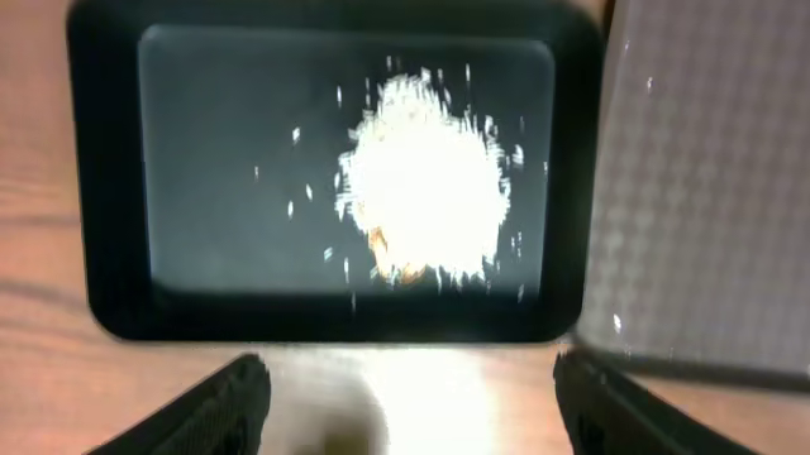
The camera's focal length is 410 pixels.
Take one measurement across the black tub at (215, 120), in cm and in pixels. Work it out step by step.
Actual span ≈ 27.2 cm
Opposite edges: (80, 170), (592, 170)
Apparent span = 592 - 80 = 512 px
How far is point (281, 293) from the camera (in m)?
0.260
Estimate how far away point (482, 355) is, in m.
0.275
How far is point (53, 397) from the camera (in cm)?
26.5
